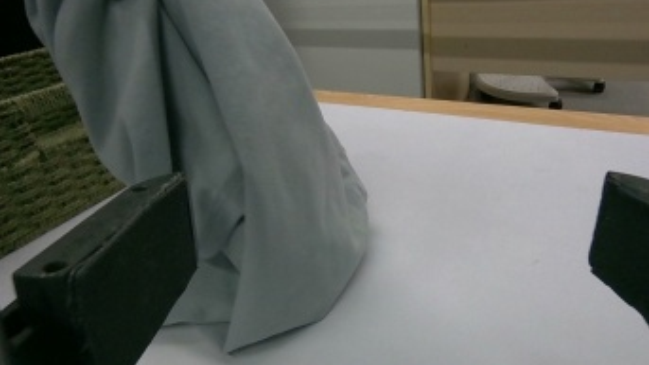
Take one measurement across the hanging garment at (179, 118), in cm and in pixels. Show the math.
Actual size ≈ 11.8 cm
Edge pixels: (98, 156), (299, 63)
Size in pixels = sqrt((299 - 98)^2 + (156 - 63)^2) = 221 px
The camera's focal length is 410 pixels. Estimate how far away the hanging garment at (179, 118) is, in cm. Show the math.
Distance from the camera = focal length * actual size / size in pixels = 410 * 11.8 / 221 = 21.9 cm
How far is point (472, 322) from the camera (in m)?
0.235
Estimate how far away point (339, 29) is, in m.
1.703
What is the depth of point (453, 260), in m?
0.282
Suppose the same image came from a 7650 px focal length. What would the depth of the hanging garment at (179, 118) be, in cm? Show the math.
Distance from the camera = focal length * actual size / size in pixels = 7650 * 11.8 / 221 = 408.5 cm
